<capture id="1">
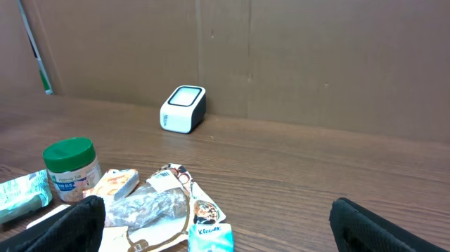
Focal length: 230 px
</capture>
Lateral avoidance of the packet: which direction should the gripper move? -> right
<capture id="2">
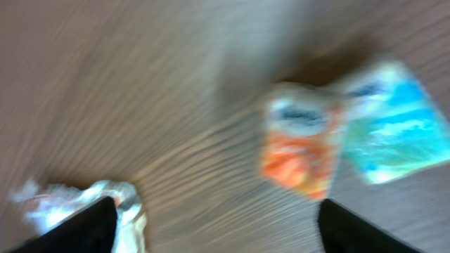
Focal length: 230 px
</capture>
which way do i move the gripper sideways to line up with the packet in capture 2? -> right
